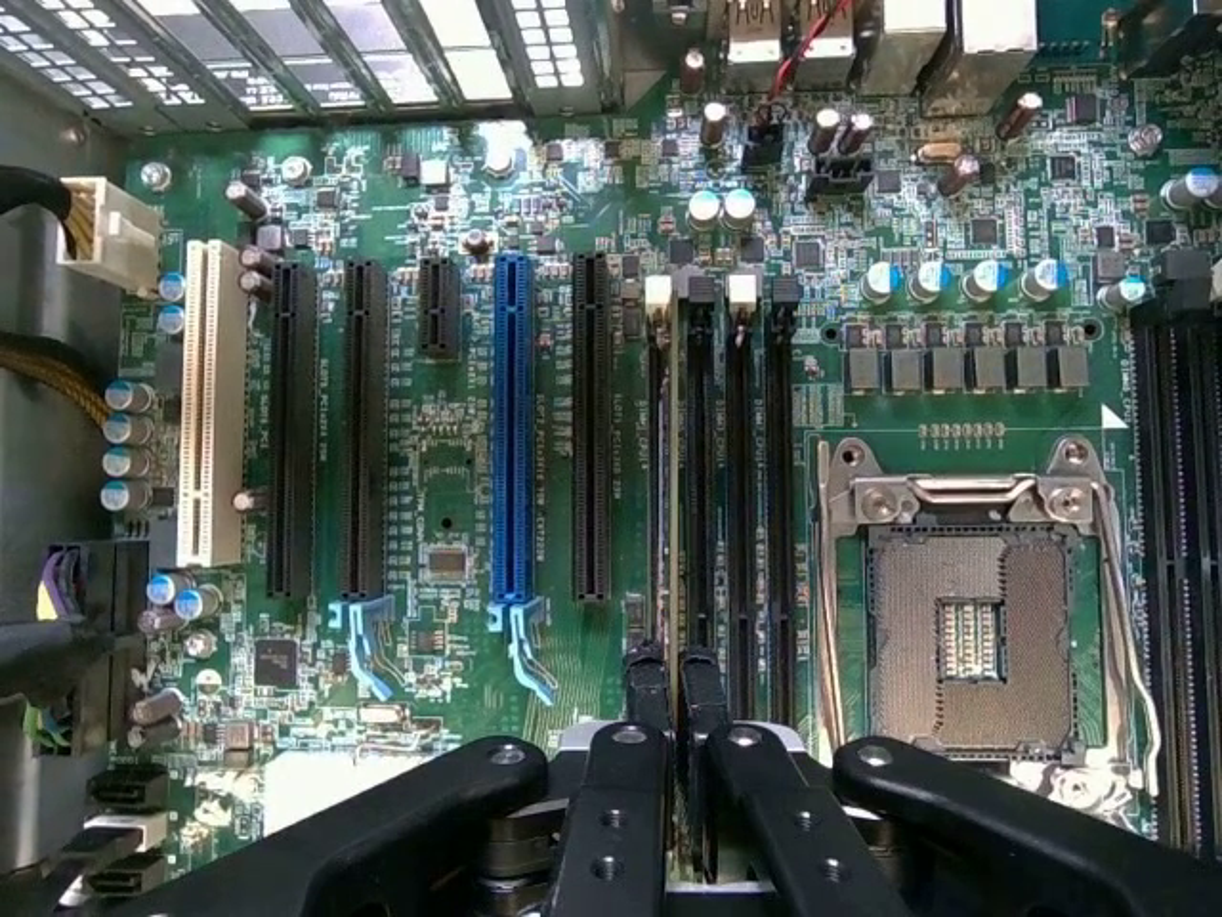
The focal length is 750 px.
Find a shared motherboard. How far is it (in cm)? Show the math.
Location: (745, 377)
Edge pixels: (109, 485), (1143, 447)
Apparent size = √((1143 - 109)² + (485 - 447)²) = 1035 px
True size ≈ 27.1 cm
Depth = focal length × true size / apparent size = 750 × 27.1 / 1035 = 19.6 cm
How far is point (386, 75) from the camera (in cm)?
19.1
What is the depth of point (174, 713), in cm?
20.2
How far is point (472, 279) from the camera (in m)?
0.205
